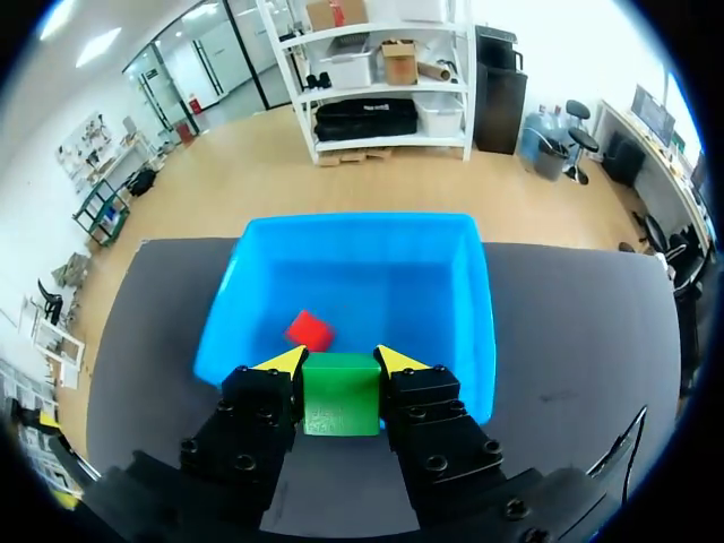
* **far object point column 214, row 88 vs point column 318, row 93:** point column 214, row 88
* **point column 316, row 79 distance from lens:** 1.22 meters
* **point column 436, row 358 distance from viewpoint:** 0.20 meters
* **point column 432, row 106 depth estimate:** 1.25 meters
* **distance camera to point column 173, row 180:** 2.26 meters
